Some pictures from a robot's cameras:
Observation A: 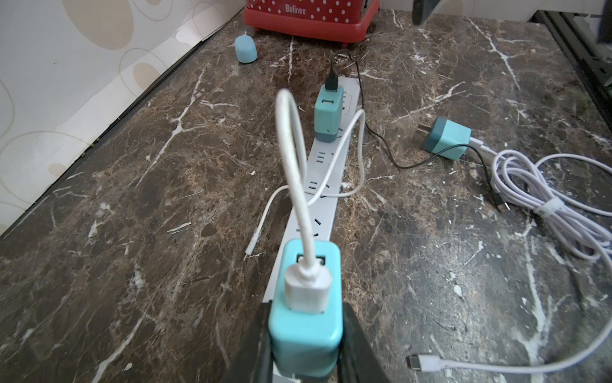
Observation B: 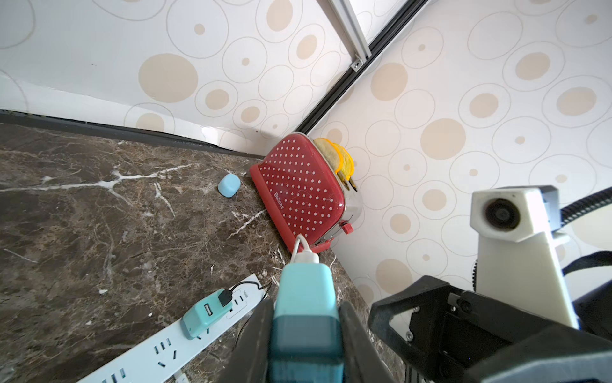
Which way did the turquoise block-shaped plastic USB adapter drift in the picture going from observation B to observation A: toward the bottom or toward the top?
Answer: toward the top
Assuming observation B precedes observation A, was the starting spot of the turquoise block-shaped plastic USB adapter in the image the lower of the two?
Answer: yes
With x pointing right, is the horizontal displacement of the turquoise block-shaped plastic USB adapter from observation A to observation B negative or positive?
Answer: negative
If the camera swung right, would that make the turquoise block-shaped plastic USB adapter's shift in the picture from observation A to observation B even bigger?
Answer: yes
